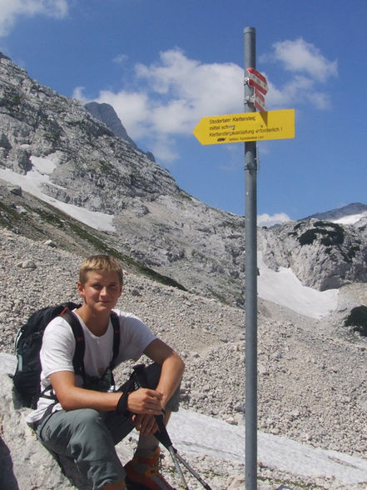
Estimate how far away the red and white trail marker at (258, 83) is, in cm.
519.9
